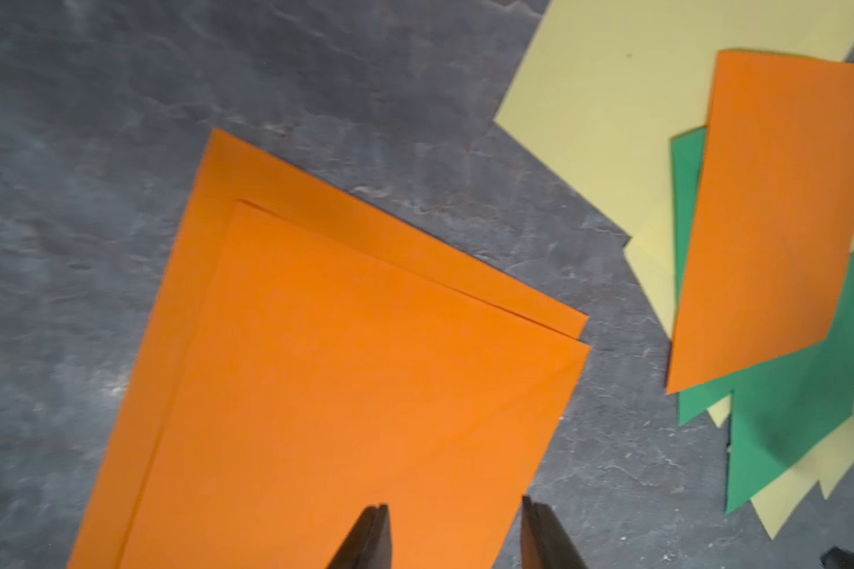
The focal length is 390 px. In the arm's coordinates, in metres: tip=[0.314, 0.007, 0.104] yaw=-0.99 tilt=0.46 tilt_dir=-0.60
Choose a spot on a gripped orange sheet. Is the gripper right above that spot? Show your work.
Gripped orange sheet: at (365, 389)
Where the gripper would land: (365, 376)
Error right in the picture ≈ -0.001 m
Error up in the picture ≈ -0.007 m
Picture right, in the arm's axes = (cos(yaw), sin(yaw)) = (cos(-0.99), sin(-0.99)) = (0.549, -0.836)
Picture up, in the arm's axes = (-sin(yaw), cos(yaw)) = (0.836, 0.549)
Move = error right × picture right + error up × picture up = -0.001 × (0.549, -0.836) + (-0.007) × (0.836, 0.549) = (-0.006, -0.003) m
Goal = tip + move = (0.314, 0.007) + (-0.006, -0.003) = (0.308, 0.004) m
Distance to move = √((-0.006)² + (-0.003)²) = 0.007 m
Lined up (within 0.02 m)? 0.007 < 0.02, so yes
